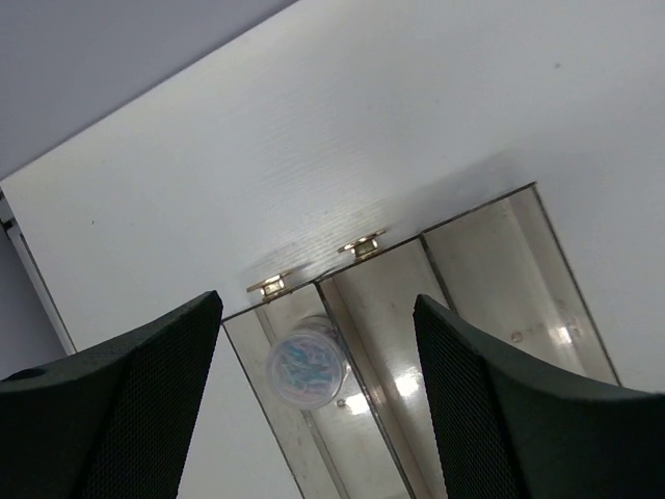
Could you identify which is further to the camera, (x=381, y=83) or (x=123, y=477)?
(x=381, y=83)

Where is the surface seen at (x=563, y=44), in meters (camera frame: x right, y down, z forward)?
(0.175, -0.156, 0.302)

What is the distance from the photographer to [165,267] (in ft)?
1.210

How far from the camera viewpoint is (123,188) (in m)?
0.369

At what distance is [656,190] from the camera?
300mm

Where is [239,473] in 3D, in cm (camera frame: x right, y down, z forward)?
(-8.5, 20.5, 37.3)

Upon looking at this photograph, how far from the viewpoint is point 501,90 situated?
12.27 inches

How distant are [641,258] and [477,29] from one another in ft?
0.705

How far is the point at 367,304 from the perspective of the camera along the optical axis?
1.118 feet

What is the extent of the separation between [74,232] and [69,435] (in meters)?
0.376

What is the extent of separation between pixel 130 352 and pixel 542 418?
0.081 metres

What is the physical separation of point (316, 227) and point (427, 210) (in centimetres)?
9.2

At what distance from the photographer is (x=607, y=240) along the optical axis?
0.308 m

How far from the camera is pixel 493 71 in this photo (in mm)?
312

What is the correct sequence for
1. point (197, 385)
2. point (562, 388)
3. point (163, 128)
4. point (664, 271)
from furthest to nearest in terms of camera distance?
point (163, 128), point (664, 271), point (197, 385), point (562, 388)

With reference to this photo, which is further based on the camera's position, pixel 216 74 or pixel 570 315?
pixel 216 74

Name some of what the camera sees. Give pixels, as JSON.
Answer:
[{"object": "clear three-compartment tray", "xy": [421, 237]}]

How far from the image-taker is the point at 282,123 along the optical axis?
341 mm
